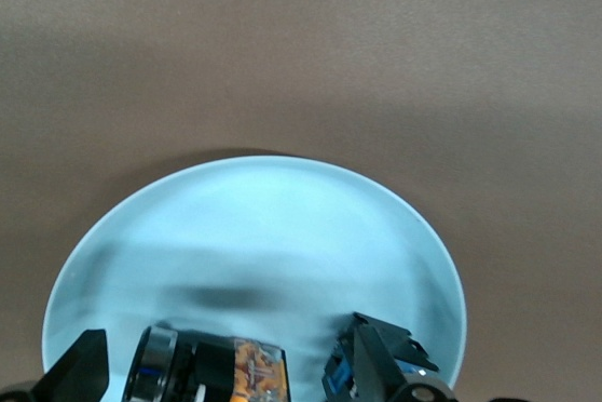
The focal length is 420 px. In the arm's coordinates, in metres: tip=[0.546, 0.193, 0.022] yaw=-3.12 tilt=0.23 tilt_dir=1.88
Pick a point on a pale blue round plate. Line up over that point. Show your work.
Pale blue round plate: pixel (264, 249)
Going straight down, the gripper lands at: (233, 293)
Gap right in the image ≈ 0.015 m
Gap up in the image ≈ 0.022 m
Image right, in the arm's axes = (cos(yaw), sin(yaw)) = (cos(-3.12), sin(-3.12)) = (-1.000, -0.022)
Image up, in the arm's axes = (-sin(yaw), cos(yaw)) = (0.022, -1.000)
Move = gap right * image right + gap up * image up = 0.015 * (-1.000, -0.022) + 0.022 * (0.022, -1.000) = (-0.015, -0.022) m
Goal = tip + move = (0.546, 0.193) + (-0.015, -0.022) = (0.531, 0.171) m
Length of the move = sqrt((-0.015)^2 + (-0.022)^2) = 0.027 m
Lined up before the move (within 0.02 m)? 0.027 >= 0.02, so no
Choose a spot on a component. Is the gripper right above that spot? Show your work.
Component: pixel (227, 383)
Going straight down, the gripper lands at: (233, 293)
Gap right in the image ≈ -0.003 m
Gap up in the image ≈ -0.020 m
Image right, in the arm's axes = (cos(yaw), sin(yaw)) = (cos(-3.12), sin(-3.12)) = (-1.000, -0.022)
Image up, in the arm's axes = (-sin(yaw), cos(yaw)) = (0.022, -1.000)
Move = gap right * image right + gap up * image up = -0.003 * (-1.000, -0.022) + (-0.020) * (0.022, -1.000) = (0.003, 0.020) m
Goal = tip + move = (0.546, 0.193) + (0.003, 0.020) = (0.549, 0.213) m
Length of the move = sqrt(0.003^2 + 0.020^2) = 0.02022 m
Lined up (within 0.02 m)? 0.02022 >= 0.02, so no
